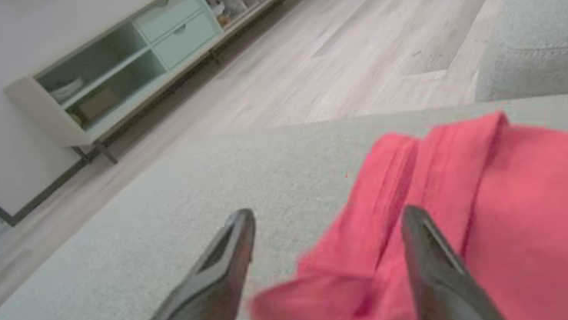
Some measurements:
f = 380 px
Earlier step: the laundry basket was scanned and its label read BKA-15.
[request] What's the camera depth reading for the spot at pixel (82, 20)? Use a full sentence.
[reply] The camera sees the spot at pixel (82, 20) at a depth of 2.16 meters.
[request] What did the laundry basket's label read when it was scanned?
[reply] BKA-15
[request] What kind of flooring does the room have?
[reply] Light wood-look planks
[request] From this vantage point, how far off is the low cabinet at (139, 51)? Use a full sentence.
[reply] The low cabinet at (139, 51) is at a depth of 1.98 meters.
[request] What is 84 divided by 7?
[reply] 12
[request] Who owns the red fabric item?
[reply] Can't tell from the photo.
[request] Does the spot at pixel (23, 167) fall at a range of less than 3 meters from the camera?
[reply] yes
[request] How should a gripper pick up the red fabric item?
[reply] Pinch a raised fold gently and lift slowly so the fabric doesn't snag or slip.
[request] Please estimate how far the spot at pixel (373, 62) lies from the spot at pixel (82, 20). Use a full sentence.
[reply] The direct distance between the spot at pixel (373, 62) and the spot at pixel (82, 20) works out to 1.65 meters.
